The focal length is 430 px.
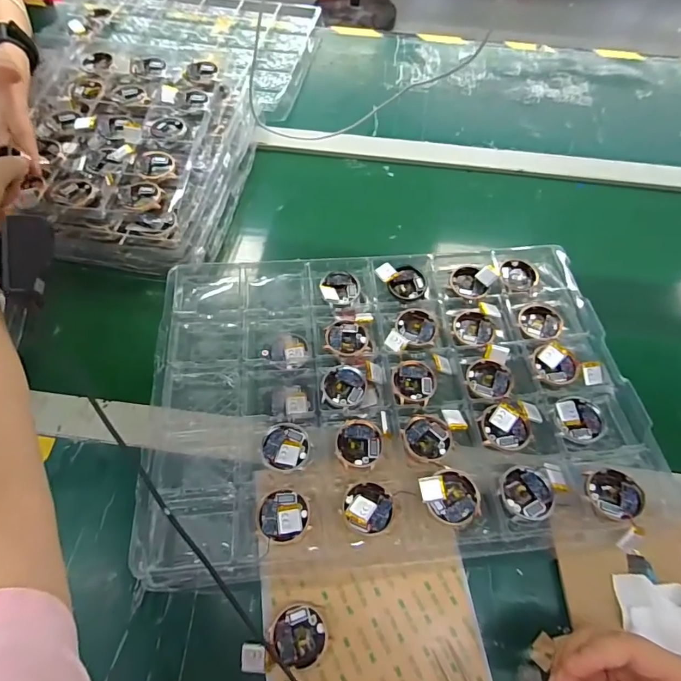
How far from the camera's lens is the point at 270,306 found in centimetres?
47.9

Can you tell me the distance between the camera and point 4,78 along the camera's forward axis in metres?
0.398

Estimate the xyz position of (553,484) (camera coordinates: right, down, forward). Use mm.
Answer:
(181, 123, 366)

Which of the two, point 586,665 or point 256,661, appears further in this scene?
point 256,661

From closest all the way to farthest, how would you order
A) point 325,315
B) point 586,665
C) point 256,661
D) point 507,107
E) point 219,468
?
point 586,665 → point 256,661 → point 219,468 → point 325,315 → point 507,107

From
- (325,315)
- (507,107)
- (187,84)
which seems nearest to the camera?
(325,315)

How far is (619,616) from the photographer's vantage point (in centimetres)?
34.1

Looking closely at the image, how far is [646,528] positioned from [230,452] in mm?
359

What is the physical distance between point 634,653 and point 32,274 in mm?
486

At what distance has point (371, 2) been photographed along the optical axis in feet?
7.507

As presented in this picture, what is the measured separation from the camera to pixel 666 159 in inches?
24.71

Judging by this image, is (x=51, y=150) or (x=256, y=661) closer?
(x=256, y=661)

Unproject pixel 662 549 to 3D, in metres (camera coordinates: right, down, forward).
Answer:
(0.280, 0.182, 0.375)

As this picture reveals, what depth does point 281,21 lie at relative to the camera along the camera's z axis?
754mm

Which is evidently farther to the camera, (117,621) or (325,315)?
(325,315)

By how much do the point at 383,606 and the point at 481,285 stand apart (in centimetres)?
33.2

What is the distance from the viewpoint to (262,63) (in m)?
0.708

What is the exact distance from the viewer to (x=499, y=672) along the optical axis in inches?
13.08

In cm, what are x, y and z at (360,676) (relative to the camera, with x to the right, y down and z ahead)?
(1.5, 25.7, 32.7)

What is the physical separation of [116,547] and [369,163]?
1.793 feet

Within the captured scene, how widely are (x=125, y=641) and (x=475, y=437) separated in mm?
333

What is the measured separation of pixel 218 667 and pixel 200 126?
55.2 centimetres

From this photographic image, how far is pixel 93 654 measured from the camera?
326 mm
